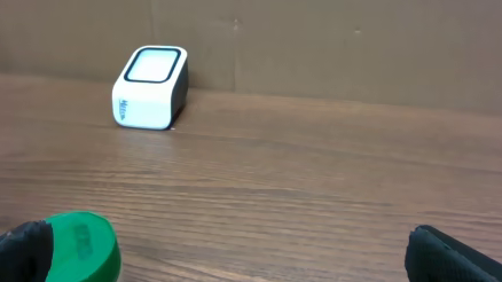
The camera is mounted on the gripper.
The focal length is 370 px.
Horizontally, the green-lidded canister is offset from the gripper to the left.
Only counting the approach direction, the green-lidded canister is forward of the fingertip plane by 76 mm.
